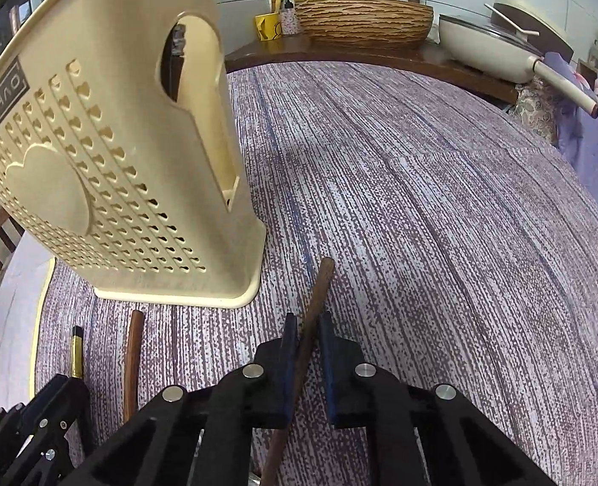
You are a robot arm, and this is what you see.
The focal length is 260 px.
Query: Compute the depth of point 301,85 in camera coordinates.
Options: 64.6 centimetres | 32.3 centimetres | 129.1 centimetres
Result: 32.3 centimetres
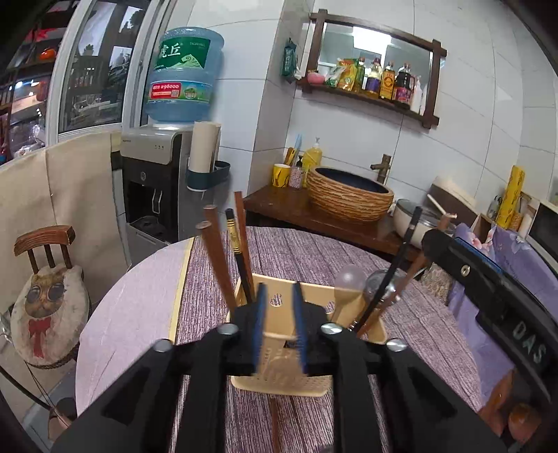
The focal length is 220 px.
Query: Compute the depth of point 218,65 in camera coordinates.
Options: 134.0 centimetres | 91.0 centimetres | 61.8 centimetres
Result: 61.8 centimetres
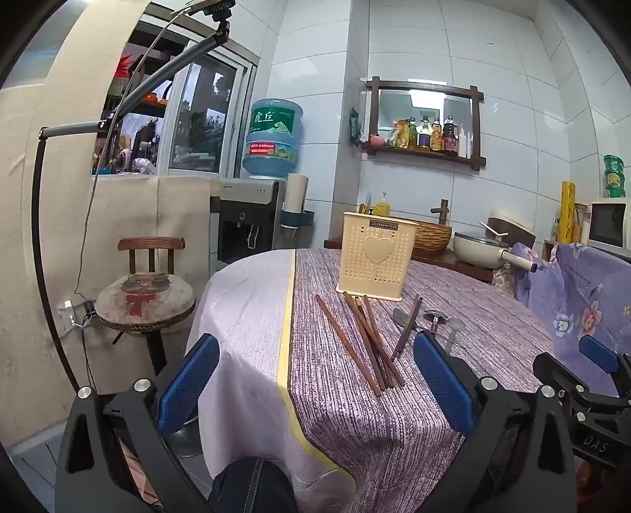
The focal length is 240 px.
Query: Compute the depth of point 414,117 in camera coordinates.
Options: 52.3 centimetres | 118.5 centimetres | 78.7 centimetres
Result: 118.5 centimetres
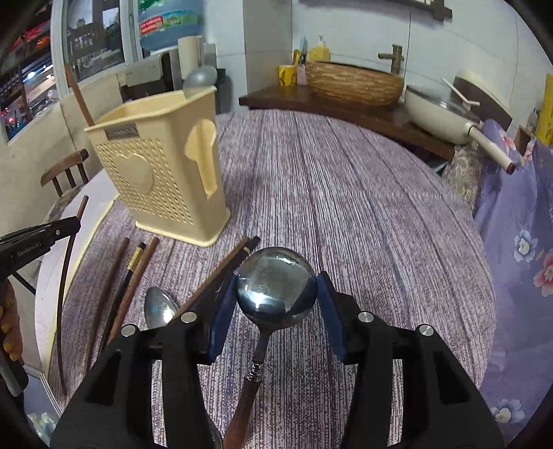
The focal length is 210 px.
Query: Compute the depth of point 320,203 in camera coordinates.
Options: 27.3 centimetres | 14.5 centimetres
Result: 27.3 centimetres
